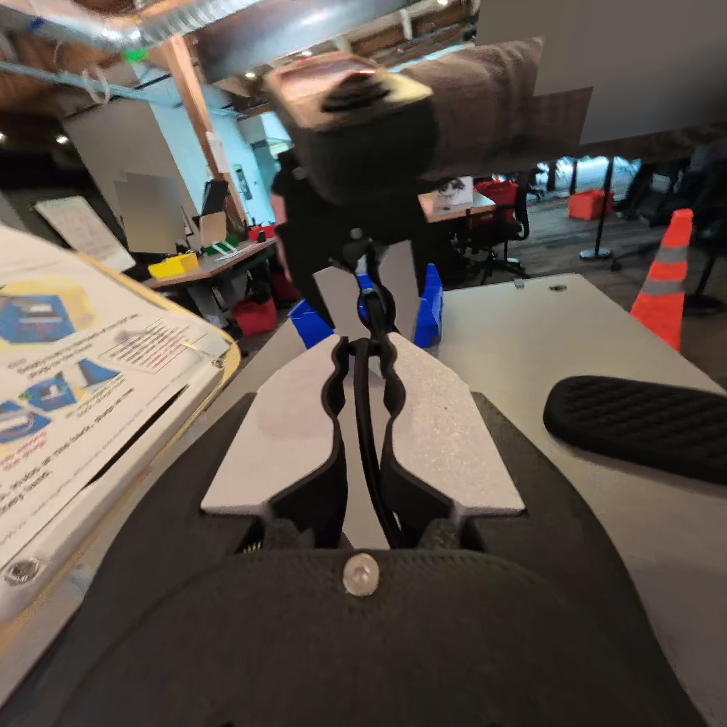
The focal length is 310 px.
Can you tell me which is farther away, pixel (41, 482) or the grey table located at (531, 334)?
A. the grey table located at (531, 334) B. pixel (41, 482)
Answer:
A
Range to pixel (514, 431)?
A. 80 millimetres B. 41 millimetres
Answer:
A
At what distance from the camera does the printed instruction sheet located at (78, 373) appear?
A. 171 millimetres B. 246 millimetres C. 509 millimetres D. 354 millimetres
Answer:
B
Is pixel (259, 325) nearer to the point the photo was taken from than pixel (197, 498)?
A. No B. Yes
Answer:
A
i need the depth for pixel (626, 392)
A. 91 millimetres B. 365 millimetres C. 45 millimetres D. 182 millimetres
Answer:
B
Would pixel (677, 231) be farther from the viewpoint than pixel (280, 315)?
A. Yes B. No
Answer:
B
